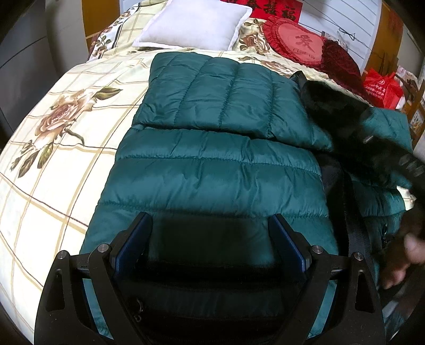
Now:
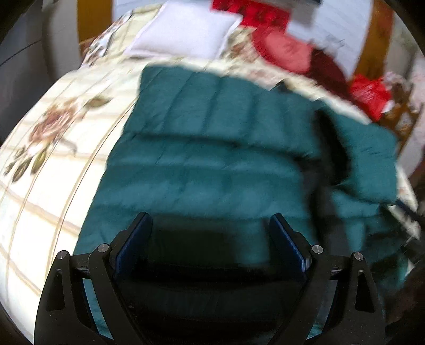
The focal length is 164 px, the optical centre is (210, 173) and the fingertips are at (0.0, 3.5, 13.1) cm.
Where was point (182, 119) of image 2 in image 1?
[196, 109]
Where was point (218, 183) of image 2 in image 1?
[234, 177]
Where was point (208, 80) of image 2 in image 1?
[223, 69]
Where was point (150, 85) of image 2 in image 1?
[161, 73]
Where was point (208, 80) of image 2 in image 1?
[223, 68]
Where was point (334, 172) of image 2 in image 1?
[354, 168]
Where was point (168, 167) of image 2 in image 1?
[182, 160]
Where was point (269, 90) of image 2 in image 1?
[286, 80]
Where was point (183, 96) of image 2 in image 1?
[197, 85]
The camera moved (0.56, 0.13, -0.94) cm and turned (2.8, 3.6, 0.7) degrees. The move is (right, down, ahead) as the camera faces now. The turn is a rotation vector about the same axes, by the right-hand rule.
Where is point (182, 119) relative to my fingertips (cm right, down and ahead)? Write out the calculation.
Same point in image 1: (196, 109)
Lens distortion: small
With the camera's turn undone = (196, 109) rotated by (-2.8, -3.6, -0.7) degrees = (185, 118)
Parallax in x = 185 - 182 = 3 px, too small to triangulate
Estimated depth ≈ 17.3 cm
Right of the camera ≈ -3.1 cm
Down from the camera ≈ -6.0 cm
From the fingertips = (right, down, depth) - fingertips = (-3.1, -6.0, 17.3) - (0.0, 3.5, 13.1) = (-3.1, -9.5, 4.2) cm
Would the fingertips close on that exact spot? no
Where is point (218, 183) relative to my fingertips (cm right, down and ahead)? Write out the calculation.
Same point in image 1: (234, 177)
Lens distortion: small
With the camera's turn undone = (234, 177) rotated by (-2.8, -3.6, -0.7) degrees = (224, 185)
Parallax in x = 224 - 218 = 6 px, too small to triangulate
Estimated depth ≈ 14.4 cm
Right of the camera = (x - centre x) · depth / focal length = (218 - 210) · 14.4 / 164 = 0.7 cm
Down from the camera = (y - centre y) · depth / focal length = (183 - 173) · 14.4 / 164 = 0.9 cm
From the fingertips = (right, down, depth) - fingertips = (0.7, 0.9, 14.4) - (0.0, 3.5, 13.1) = (0.7, -2.6, 1.3) cm
Would the fingertips close on that exact spot? no
